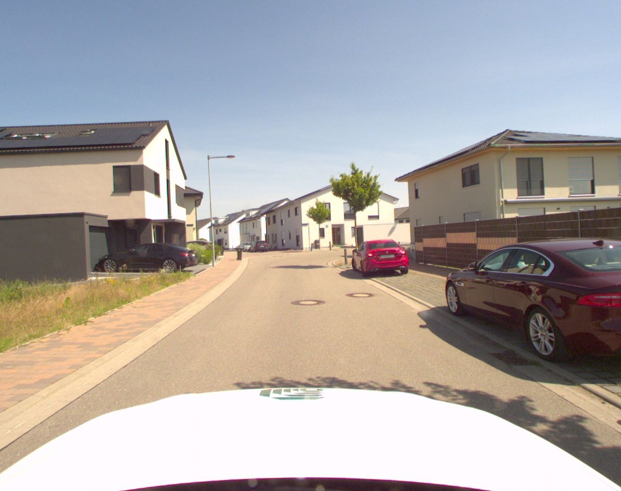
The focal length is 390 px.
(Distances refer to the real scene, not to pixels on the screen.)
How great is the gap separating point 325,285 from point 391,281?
2.34m

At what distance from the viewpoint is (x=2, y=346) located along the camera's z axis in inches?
214

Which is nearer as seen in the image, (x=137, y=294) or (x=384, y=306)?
(x=384, y=306)

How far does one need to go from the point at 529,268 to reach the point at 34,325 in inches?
331

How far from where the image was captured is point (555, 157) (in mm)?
22331

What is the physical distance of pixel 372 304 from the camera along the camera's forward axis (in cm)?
940

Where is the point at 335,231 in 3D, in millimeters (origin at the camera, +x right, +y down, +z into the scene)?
(3010, -1719, 50307)

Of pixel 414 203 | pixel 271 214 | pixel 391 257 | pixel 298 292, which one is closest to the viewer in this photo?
pixel 298 292

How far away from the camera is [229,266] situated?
2264 centimetres

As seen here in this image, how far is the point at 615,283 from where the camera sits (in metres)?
4.21

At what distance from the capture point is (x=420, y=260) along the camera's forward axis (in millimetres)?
20044

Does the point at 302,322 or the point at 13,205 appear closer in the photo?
the point at 302,322

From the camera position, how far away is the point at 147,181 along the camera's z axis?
20328 mm

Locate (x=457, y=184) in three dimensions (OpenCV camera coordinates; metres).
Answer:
(9.11, -3.75, 24.99)

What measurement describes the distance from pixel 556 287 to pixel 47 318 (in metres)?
8.42

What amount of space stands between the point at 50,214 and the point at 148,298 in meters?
13.2

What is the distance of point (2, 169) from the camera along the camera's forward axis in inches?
753

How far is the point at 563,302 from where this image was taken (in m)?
4.60

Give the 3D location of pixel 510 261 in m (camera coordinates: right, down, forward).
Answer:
(2.96, 0.23, 6.03)

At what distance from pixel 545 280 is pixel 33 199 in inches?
888

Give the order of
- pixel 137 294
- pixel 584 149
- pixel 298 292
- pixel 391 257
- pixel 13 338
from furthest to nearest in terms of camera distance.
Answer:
pixel 584 149 → pixel 391 257 → pixel 298 292 → pixel 137 294 → pixel 13 338

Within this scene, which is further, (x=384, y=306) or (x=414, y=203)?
(x=414, y=203)

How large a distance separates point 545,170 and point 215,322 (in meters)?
21.5
